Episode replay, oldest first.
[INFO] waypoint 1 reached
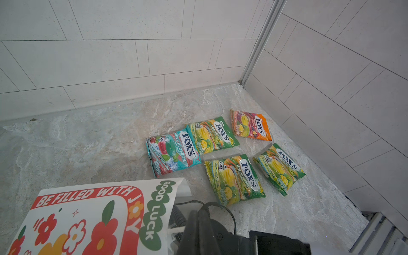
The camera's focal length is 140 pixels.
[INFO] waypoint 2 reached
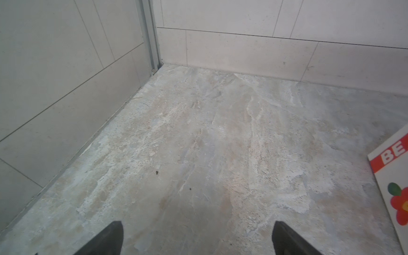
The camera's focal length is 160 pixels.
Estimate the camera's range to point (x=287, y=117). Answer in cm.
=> 29.8 cm.
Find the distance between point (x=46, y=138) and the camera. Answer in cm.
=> 23.4 cm.
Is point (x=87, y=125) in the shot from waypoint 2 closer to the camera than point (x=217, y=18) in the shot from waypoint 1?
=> Yes.
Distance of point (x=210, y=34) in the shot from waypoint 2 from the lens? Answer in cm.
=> 41.3 cm.
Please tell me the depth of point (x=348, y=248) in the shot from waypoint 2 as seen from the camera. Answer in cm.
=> 15.7 cm.
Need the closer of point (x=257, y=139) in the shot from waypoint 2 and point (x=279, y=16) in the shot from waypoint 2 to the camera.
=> Point (x=257, y=139) in the shot from waypoint 2.
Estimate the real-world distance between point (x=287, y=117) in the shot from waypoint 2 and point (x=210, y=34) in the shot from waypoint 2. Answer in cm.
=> 26.9 cm.
